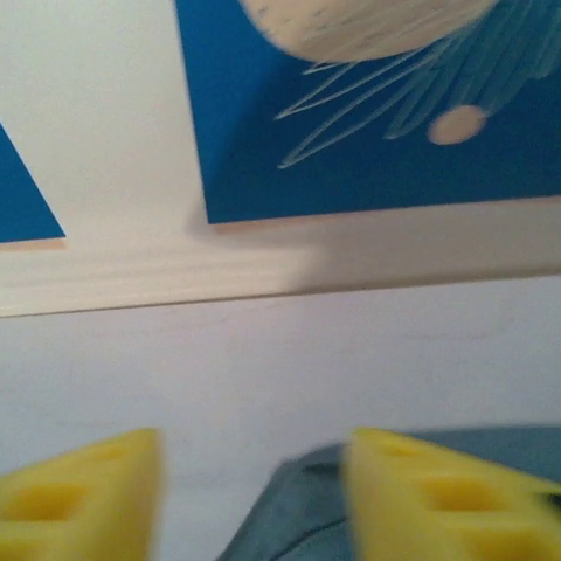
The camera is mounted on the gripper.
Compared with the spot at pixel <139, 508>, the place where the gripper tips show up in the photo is higher.
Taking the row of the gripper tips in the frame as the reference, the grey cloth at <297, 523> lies below it.
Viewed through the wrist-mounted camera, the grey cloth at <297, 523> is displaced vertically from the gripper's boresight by 0.268 m down.
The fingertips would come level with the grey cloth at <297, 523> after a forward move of 0.181 m.
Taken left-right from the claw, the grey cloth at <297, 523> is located 0.038 m to the right.
